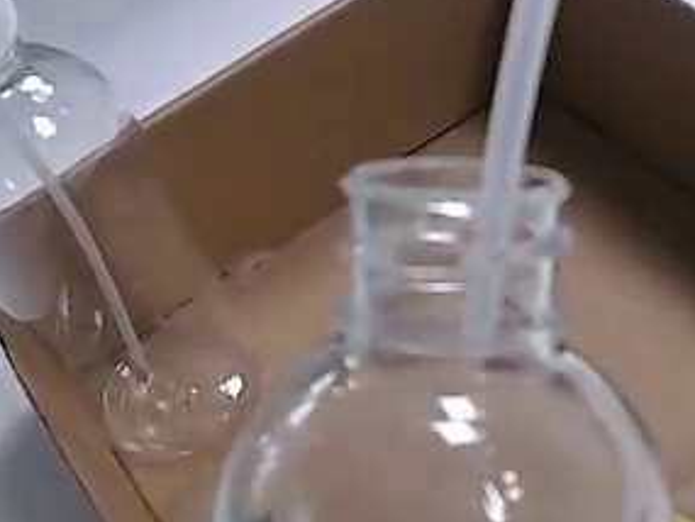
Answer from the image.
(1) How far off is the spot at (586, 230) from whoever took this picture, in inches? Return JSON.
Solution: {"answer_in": 11.4}
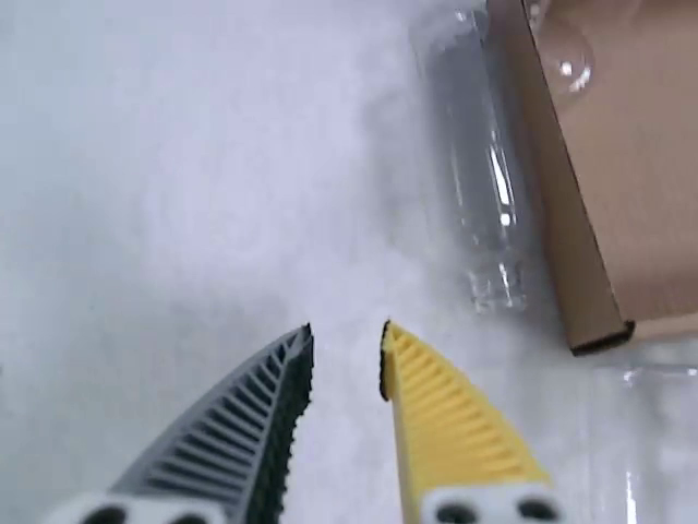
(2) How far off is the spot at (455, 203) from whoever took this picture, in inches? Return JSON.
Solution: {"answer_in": 8.2}
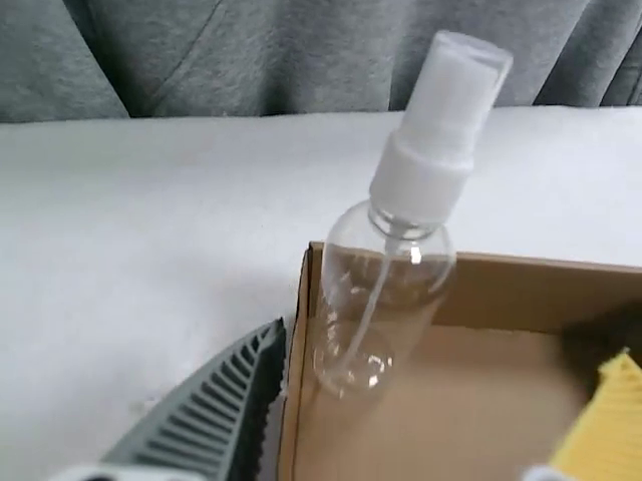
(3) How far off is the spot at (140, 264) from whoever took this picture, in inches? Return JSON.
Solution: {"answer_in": 9.9}
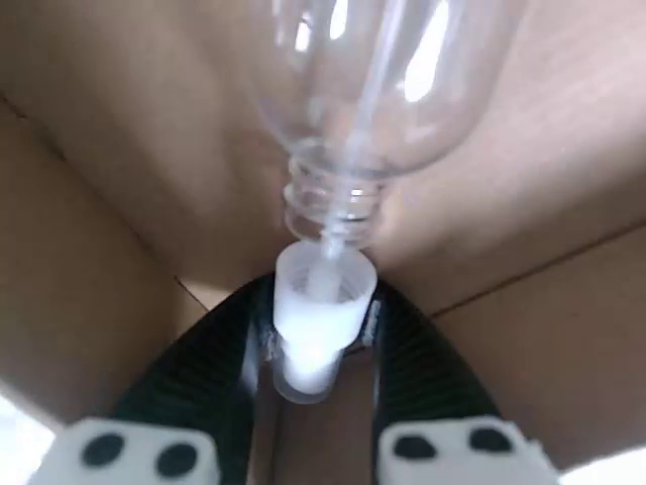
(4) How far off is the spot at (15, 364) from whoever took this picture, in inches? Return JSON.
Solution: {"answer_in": 3.2}
